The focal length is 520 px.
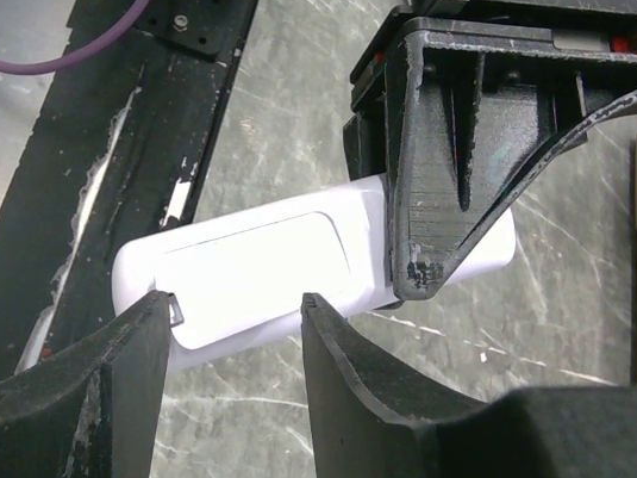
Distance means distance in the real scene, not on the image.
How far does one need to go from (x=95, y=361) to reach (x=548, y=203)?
0.484 meters

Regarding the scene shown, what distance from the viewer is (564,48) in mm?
183

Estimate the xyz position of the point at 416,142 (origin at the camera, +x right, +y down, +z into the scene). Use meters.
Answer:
(0.030, -0.031, 0.170)

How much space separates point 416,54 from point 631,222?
18.11 inches

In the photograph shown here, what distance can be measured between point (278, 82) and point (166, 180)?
0.421ft

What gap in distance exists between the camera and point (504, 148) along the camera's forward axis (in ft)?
0.598

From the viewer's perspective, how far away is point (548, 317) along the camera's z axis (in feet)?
1.543

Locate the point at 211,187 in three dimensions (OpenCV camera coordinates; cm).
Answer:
(-8.1, -3.8, 38.2)

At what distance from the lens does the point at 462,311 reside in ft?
1.440

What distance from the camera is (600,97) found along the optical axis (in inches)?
7.52

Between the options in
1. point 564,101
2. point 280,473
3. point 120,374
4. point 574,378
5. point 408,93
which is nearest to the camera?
point 120,374

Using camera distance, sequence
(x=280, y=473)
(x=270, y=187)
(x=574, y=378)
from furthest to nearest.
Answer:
(x=574, y=378) > (x=270, y=187) > (x=280, y=473)

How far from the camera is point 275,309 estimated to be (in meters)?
0.163

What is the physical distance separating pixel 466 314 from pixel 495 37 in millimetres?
305

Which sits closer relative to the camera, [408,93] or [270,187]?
[408,93]

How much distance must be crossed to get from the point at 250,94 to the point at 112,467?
36.4cm

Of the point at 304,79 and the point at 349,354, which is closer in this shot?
the point at 349,354

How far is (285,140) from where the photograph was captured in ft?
1.359

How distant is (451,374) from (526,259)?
5.09 inches

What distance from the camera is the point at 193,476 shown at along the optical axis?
331mm

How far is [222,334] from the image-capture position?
0.515ft

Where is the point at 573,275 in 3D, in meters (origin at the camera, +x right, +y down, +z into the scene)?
(0.224, 0.033, 0.491)
